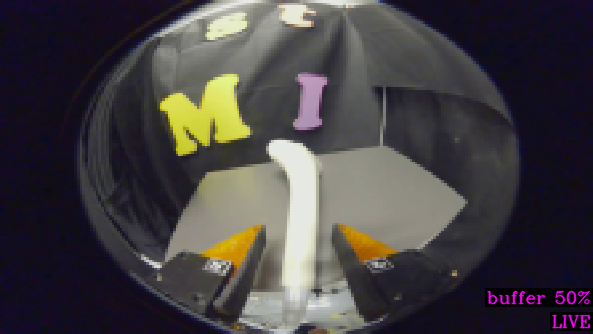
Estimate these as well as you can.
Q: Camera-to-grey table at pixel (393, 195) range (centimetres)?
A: 20.5 cm
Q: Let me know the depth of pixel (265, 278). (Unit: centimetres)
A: 10.4 cm
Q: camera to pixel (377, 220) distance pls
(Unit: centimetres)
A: 16.4 cm
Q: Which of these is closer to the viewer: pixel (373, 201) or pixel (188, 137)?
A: Pixel (373, 201)
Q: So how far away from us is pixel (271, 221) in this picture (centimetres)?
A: 18.1 cm
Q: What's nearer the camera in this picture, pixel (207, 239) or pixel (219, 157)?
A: Pixel (207, 239)
